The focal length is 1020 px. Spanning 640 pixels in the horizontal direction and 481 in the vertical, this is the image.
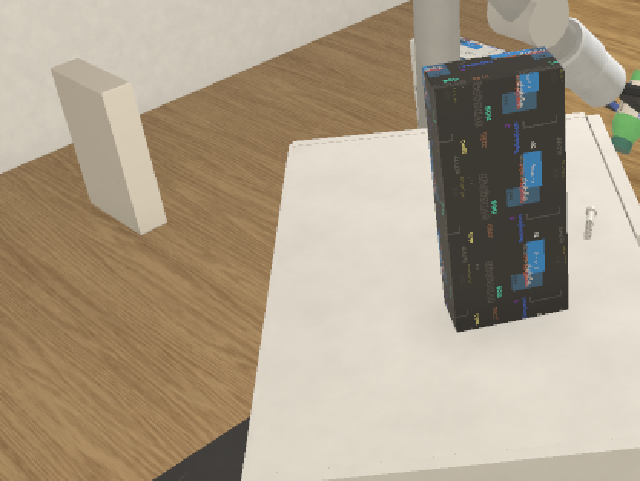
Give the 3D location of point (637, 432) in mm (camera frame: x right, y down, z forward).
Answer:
(197, 120, 623)

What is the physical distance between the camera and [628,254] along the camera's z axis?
0.78 metres

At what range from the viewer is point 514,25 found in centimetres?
110.6

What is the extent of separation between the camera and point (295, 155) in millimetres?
1001

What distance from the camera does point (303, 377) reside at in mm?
719

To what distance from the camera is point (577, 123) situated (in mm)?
978

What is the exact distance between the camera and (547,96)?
25.29 inches

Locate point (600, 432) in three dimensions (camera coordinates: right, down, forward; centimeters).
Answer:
(17.5, 12.0, 62.8)

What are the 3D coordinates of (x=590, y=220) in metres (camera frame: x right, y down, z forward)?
(0.220, -0.016, 0.818)

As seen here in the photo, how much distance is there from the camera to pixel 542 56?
0.65m

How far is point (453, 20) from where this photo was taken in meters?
1.04

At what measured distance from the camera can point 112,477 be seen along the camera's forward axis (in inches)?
106.34
